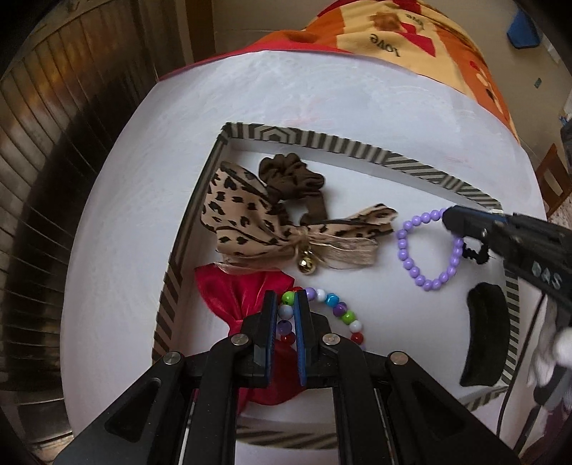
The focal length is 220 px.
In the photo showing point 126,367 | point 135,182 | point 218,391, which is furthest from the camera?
point 135,182

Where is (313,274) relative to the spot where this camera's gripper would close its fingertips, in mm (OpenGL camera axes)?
(21, 10, -30)

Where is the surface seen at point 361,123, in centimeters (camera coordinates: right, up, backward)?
(8.1, 12.5, -20.3)

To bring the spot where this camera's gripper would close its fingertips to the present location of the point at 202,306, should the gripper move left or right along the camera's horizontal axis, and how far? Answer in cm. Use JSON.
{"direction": "left", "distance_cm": 5.9}

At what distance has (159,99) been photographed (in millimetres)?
206

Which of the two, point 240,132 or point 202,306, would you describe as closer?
point 202,306

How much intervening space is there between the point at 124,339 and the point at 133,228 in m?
0.095

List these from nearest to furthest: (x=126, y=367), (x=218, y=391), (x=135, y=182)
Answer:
(x=218, y=391) < (x=126, y=367) < (x=135, y=182)

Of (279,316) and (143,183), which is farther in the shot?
(143,183)

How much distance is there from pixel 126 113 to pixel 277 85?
30.5cm

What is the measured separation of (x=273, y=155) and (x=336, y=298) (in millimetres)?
136

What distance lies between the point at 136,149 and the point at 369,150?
0.239m

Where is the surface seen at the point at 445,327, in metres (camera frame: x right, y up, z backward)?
(0.148, -0.081, -0.152)

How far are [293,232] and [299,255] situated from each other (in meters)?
0.017

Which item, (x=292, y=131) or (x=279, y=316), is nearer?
(x=279, y=316)

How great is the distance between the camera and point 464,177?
0.694 feet

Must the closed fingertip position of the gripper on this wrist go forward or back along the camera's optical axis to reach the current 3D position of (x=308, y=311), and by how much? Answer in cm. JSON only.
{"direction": "back", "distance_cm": 3.2}

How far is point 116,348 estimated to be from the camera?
4.79 inches

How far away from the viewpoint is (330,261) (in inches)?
6.42

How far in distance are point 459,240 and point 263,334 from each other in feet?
0.577

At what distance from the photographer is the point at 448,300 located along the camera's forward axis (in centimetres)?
16.1

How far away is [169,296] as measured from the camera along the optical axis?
118 millimetres

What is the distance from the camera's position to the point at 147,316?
136 mm

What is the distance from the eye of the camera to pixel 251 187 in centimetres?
12.3

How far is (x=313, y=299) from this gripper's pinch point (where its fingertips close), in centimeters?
2.6

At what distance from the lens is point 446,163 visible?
0.683ft

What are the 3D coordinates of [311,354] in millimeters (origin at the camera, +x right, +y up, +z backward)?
(10, -43, -74)
